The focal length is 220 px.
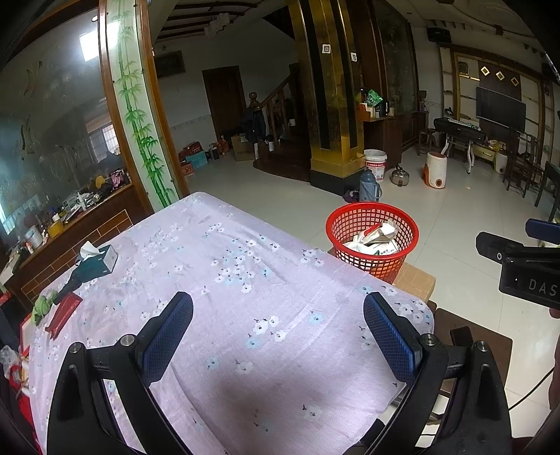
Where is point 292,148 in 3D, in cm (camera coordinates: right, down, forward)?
(19.2, -121.9, 295.8)

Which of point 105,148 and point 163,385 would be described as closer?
point 163,385

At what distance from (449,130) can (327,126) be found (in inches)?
84.49

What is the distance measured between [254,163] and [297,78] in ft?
5.352

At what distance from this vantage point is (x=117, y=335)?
1.034 ft

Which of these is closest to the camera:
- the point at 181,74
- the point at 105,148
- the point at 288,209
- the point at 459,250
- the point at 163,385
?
the point at 163,385

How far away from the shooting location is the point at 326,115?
5.955 ft

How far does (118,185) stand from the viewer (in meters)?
0.931

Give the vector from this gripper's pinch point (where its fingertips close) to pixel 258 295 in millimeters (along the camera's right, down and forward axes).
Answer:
(-35, 77, 241)

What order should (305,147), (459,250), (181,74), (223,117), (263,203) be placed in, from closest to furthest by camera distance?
(459,250), (263,203), (305,147), (181,74), (223,117)

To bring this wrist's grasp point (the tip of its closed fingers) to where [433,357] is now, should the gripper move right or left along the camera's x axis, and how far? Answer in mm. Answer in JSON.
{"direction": "right", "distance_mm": 54}

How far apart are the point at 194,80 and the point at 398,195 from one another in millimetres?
4602

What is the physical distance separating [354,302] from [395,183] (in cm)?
239.8

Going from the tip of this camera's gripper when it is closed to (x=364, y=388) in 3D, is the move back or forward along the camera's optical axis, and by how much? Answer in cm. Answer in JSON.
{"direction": "forward", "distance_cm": 7.1}

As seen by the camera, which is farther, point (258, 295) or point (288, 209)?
point (288, 209)

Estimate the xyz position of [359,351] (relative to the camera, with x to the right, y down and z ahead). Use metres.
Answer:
(0.111, 0.163, 0.248)

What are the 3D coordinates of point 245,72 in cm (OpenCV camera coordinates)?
(-81.6, -387.9, 412.0)

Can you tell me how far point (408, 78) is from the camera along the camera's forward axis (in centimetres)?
286.0

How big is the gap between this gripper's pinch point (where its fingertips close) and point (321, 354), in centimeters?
19.7

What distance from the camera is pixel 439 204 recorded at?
178.4cm

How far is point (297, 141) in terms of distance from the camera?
2.977 m

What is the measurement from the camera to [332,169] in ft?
6.926

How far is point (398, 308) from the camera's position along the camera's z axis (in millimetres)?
280

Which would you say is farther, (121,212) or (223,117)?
(223,117)

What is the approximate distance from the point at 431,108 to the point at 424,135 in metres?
1.258

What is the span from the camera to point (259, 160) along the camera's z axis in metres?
3.388

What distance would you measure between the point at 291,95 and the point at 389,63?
5.997ft
